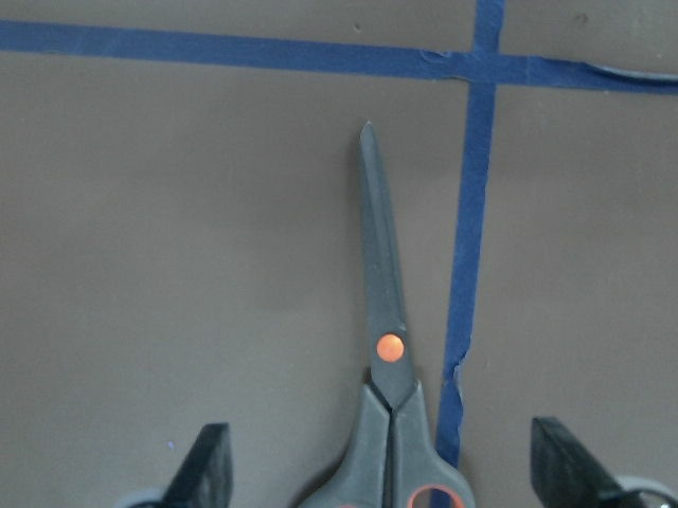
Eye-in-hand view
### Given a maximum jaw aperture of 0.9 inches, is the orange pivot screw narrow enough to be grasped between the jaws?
Yes

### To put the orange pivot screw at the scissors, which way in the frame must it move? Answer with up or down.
Down

